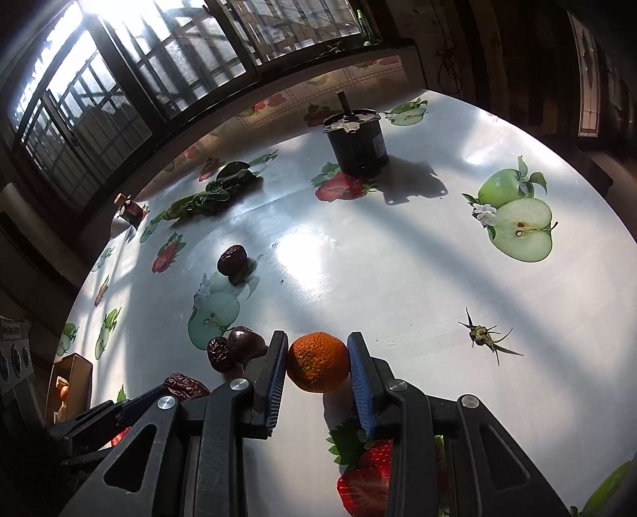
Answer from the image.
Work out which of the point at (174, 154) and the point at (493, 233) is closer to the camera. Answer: The point at (493, 233).
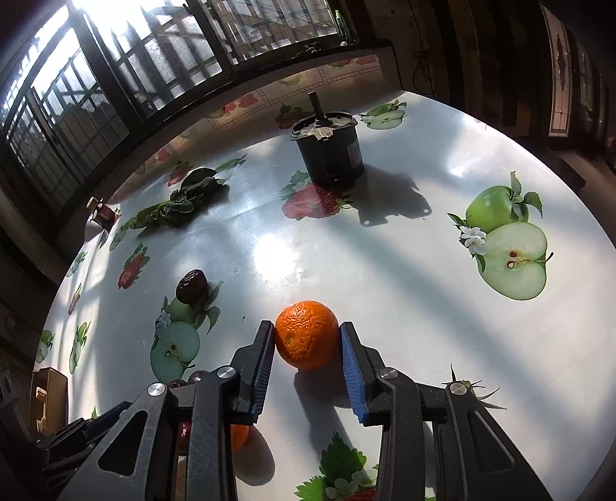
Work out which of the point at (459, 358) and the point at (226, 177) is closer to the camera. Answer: The point at (459, 358).
